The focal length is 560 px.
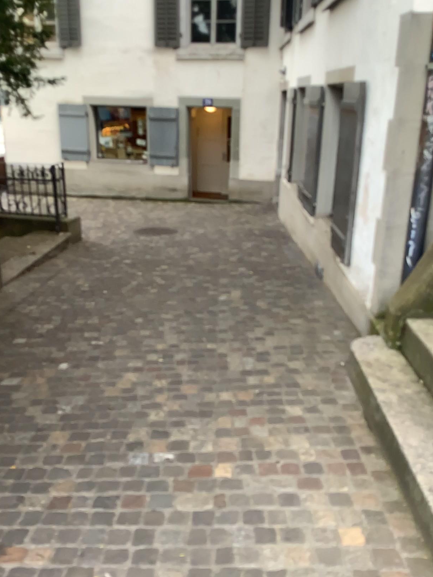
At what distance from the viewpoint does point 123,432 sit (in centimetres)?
292

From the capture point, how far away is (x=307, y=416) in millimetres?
3035

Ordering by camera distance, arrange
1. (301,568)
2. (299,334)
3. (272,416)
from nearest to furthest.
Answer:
(301,568) → (272,416) → (299,334)

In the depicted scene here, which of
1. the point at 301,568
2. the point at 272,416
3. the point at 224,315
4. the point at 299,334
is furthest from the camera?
the point at 224,315

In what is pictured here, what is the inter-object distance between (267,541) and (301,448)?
2.17 feet

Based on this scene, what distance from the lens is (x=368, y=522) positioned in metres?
2.24

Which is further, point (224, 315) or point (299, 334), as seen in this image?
point (224, 315)

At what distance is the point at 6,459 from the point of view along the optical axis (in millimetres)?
2698

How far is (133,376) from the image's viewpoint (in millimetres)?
3602

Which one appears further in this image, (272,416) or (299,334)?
(299,334)

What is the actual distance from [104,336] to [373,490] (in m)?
2.47

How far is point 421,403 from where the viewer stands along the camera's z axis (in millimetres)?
2748

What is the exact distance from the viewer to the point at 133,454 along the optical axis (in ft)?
8.96

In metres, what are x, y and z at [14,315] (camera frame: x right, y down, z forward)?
(-1.75, 0.23, 4.84)

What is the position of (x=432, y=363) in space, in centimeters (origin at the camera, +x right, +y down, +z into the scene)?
(109, 38, 288)

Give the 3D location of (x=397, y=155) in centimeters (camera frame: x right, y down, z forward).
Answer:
(116, -85, 360)

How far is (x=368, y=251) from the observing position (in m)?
4.03

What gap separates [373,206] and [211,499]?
8.06 feet

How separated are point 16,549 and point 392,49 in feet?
11.1

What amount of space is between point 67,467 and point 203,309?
7.88ft

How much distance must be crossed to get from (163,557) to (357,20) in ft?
14.3

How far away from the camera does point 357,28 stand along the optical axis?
465 centimetres
